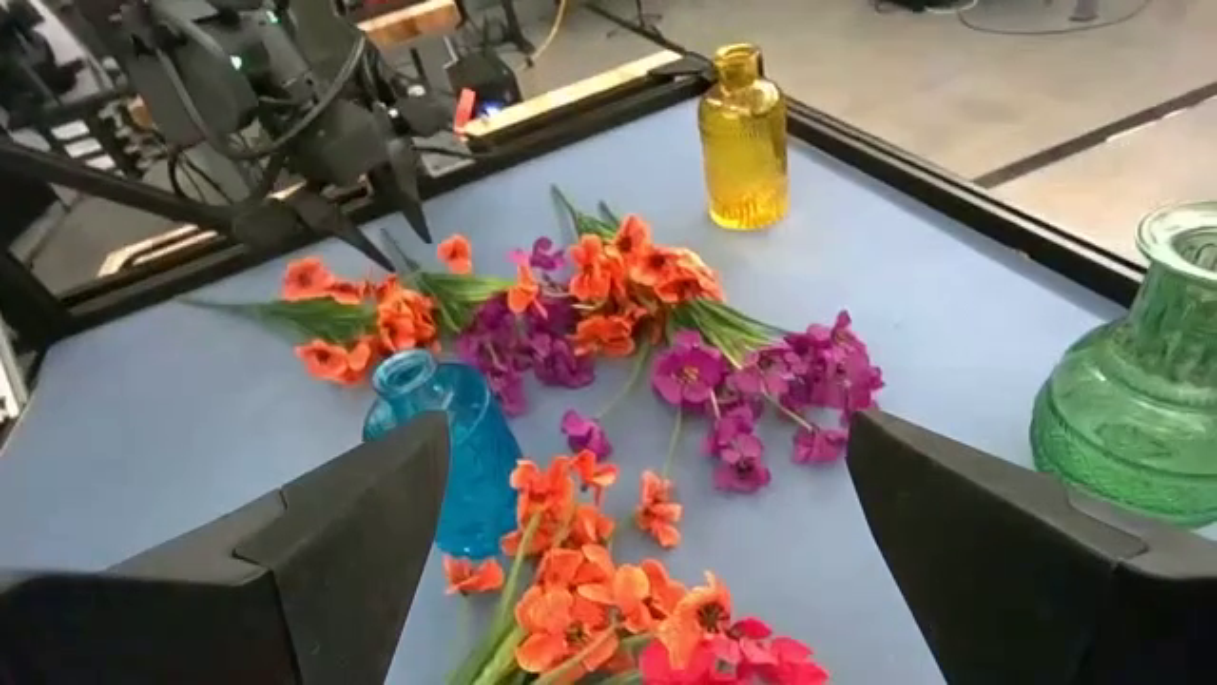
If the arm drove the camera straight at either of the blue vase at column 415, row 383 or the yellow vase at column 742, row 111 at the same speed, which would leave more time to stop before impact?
the yellow vase
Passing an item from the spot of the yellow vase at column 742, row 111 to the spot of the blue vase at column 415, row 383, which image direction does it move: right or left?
left
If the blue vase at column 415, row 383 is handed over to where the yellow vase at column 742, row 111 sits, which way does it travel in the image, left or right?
right
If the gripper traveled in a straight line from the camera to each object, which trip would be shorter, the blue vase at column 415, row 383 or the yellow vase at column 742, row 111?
the blue vase
